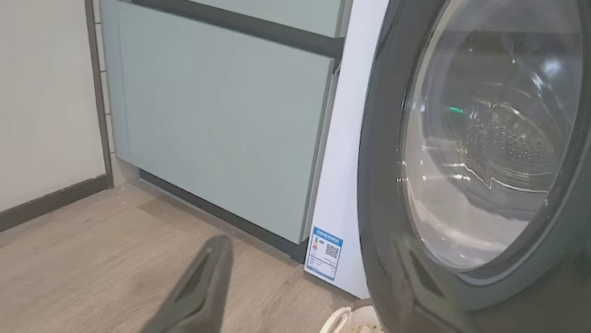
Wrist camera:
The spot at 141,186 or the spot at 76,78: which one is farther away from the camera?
spot at 141,186
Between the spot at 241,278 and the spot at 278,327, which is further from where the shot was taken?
spot at 241,278
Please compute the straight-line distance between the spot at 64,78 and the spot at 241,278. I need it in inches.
23.0
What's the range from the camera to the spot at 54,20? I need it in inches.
33.6
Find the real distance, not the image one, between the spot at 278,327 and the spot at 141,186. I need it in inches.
24.2
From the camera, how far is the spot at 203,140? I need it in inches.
34.3
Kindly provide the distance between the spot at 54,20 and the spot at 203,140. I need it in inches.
14.9
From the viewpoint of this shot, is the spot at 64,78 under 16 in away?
no
